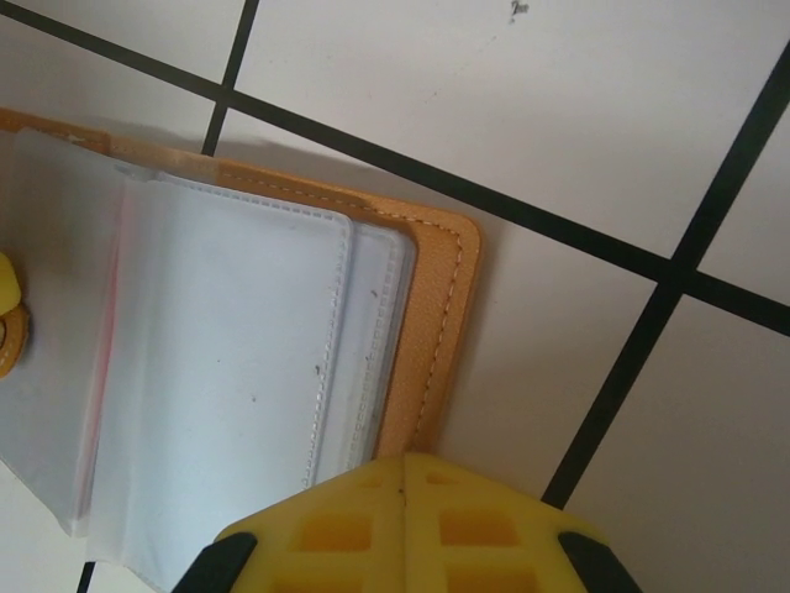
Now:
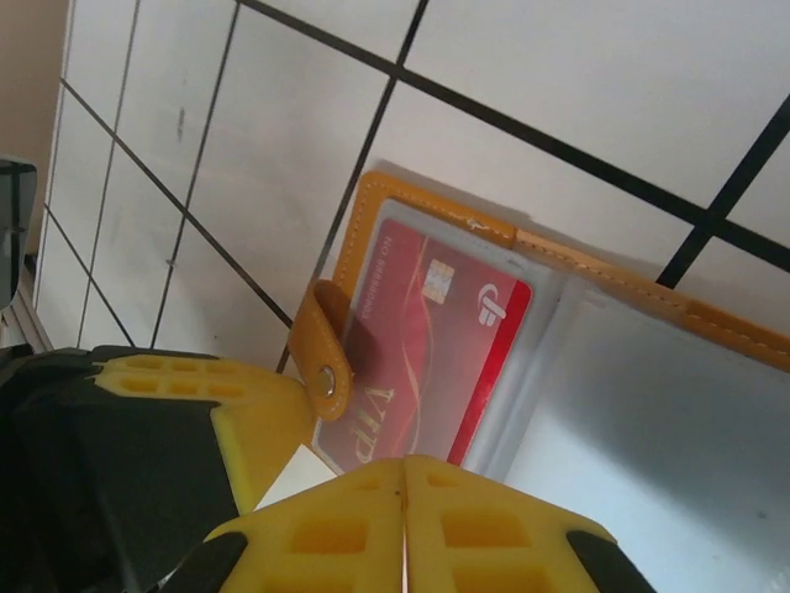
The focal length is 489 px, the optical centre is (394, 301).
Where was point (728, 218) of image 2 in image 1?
[235, 88]
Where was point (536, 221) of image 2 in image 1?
[125, 126]
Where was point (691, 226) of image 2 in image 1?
[213, 103]
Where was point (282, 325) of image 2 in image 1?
out of view
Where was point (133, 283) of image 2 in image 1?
out of view
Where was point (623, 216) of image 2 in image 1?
[174, 105]
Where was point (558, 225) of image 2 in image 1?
[135, 125]
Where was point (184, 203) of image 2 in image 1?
out of view
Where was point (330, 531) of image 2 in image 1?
on the gripper
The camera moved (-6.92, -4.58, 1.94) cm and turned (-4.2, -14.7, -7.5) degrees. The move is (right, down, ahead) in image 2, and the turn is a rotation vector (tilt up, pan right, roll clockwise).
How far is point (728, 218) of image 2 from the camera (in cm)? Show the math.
In image 1: (235, 88)
Lens distortion: small
With the camera's turn undone = (235, 88) rotated by (4.2, 14.7, 7.5) degrees = (393, 43)
Parallax in x = 393 - 728 = -335 px
Pixels from centre = 393 - 394 = -1 px
Depth = (focal length × move right - pixels from centre × move ahead) / parallax = (489 × (-6.92) - (-1) × 1.94) / (-335) = (-3383.88 - (-1.94)) / (-335) = -3381.94 / (-335) = 10.1 cm
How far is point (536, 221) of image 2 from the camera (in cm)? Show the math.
In image 1: (125, 126)
Lens distortion: small
With the camera's turn undone = (125, 126) rotated by (4.2, 14.7, 7.5) degrees = (290, 79)
Parallax in x = 290 - 536 = -246 px
Pixels from centre = 290 - 394 = -104 px
Depth = (focal length × move right - pixels from centre × move ahead) / parallax = (489 × (-6.92) - (-104) × 1.94) / (-246) = (-3383.88 - (-201.76)) / (-246) = -3182.12 / (-246) = 12.9 cm
